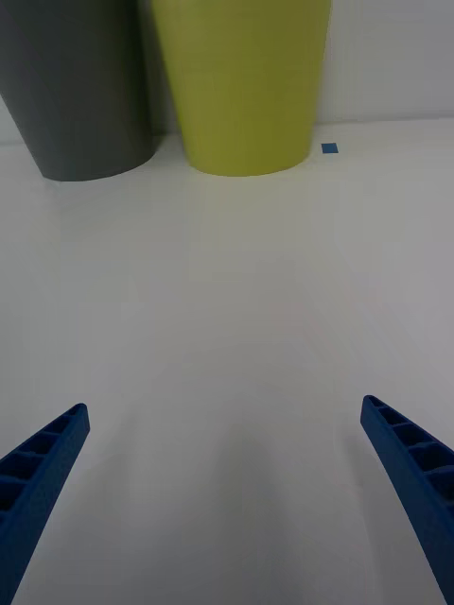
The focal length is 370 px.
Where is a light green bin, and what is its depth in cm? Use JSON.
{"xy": [240, 86], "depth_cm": 35.7}
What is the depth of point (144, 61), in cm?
44.6
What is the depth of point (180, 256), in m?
0.307
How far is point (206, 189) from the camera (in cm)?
40.6
